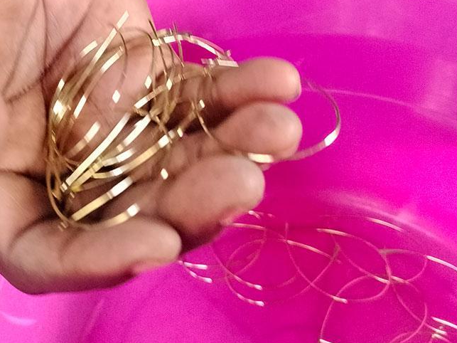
The actual distance between the bundle of gold hoops at (132, 119) and the surface at (405, 255) is close to 143 mm.
The distance of the surface at (82, 28) from the surface at (81, 319) is about 121 mm.
Looking through the camera, the bundle of gold hoops at (132, 119) is about 326 mm away.
